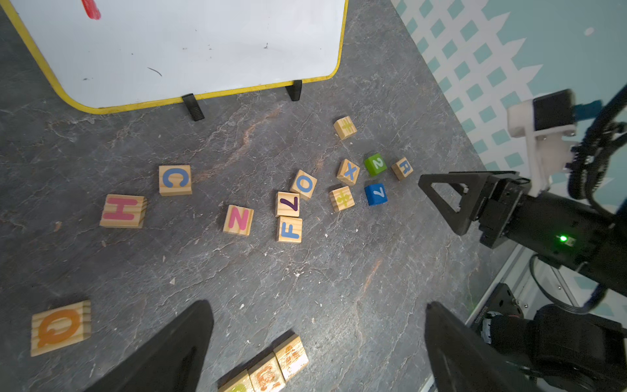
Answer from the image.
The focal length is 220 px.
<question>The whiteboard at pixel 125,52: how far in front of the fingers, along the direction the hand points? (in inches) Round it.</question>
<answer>Around 7in forward.</answer>
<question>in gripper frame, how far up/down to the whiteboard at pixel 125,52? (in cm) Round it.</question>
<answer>The gripper should go 10cm up.</answer>
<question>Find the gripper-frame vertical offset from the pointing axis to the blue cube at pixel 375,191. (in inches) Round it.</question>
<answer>Move 3in down.</answer>
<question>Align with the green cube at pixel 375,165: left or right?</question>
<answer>Right, judging by the image.</answer>
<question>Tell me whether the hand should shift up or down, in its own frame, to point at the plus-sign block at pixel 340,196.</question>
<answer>Move down.</answer>
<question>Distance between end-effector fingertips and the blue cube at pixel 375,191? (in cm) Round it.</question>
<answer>Distance is 28cm.</answer>
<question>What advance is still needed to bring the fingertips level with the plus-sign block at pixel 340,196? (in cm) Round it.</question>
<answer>Close to 23cm.</answer>
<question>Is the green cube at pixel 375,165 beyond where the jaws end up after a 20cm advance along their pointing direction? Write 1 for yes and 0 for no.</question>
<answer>1</answer>
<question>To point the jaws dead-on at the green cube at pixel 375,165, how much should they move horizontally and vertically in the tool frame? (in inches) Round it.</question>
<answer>Move the gripper 4in right and 2in down.</answer>
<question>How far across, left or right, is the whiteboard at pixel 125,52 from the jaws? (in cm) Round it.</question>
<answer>18cm left or so.</answer>
